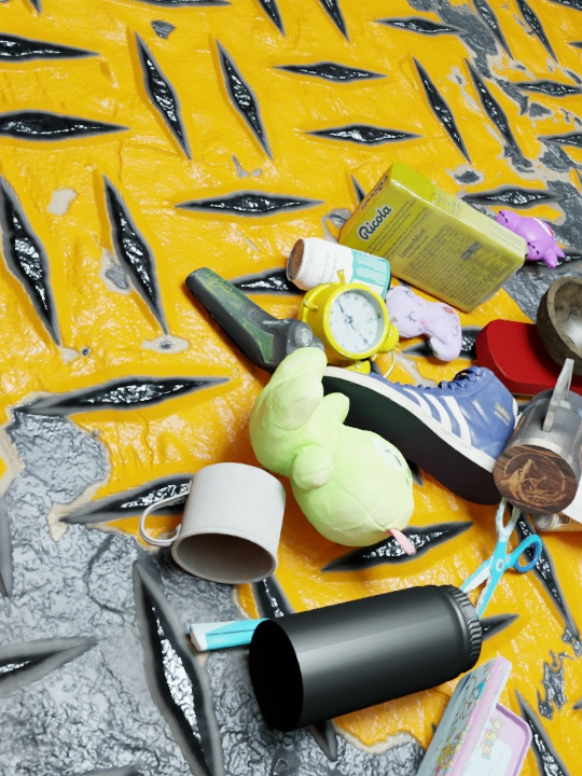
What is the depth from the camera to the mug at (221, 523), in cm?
80.1
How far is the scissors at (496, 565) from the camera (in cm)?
96.1
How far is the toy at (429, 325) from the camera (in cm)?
107.0
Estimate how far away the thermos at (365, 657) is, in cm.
81.8
